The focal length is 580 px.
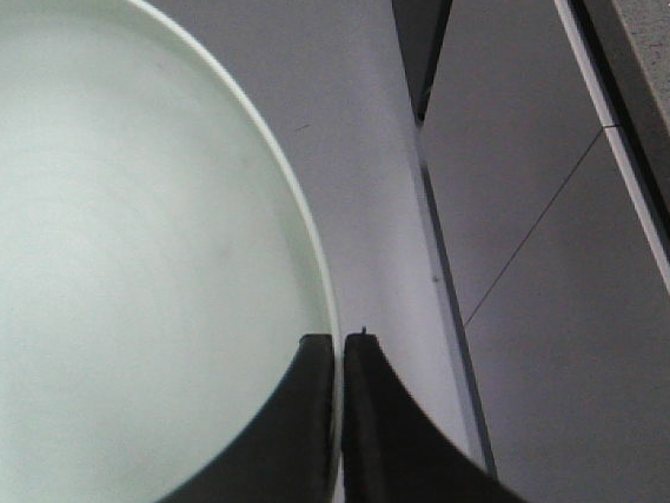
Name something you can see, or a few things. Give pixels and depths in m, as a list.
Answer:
- plate [119, 262]: 0.155 m

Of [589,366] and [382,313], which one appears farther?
[382,313]

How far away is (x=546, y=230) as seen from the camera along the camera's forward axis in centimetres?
67.3

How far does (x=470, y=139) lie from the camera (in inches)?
36.12

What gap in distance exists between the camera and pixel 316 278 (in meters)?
0.13

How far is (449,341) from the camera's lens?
1.16 meters

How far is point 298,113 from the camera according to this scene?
4.550 feet

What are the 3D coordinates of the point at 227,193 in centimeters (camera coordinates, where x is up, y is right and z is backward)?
(1.4, -2.6, -14.3)

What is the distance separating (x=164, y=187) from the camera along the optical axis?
14.8 centimetres

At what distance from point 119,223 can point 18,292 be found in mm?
37

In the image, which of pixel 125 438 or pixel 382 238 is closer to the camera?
pixel 125 438

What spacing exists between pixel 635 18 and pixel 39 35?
0.49 m

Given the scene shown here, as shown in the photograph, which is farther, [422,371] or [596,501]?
[422,371]

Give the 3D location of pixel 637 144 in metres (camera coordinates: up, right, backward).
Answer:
(0.092, 0.259, -0.494)

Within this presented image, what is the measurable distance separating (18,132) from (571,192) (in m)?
0.55

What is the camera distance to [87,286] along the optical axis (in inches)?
6.20

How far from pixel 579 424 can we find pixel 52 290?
2.035 ft

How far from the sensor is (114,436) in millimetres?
156
